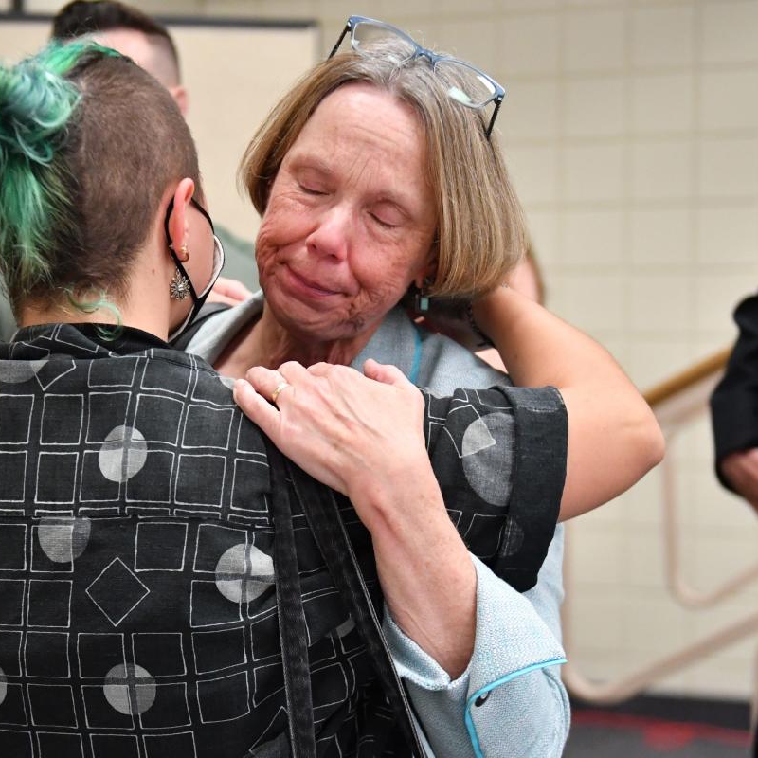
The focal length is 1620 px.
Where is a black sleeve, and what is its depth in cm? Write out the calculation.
Position in the image: (500, 472)
Endpoints: (487, 390), (521, 589)
Apparent size = √((521 − 487)² + (589 − 390)²) = 202 px
Real size ≈ 16.5 cm
Distance from the camera = focal length × real size ÷ apparent size = 1620 × 16.5 ÷ 202 = 132.3 cm
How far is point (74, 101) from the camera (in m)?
1.280
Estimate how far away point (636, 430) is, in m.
1.403
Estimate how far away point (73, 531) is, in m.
1.283
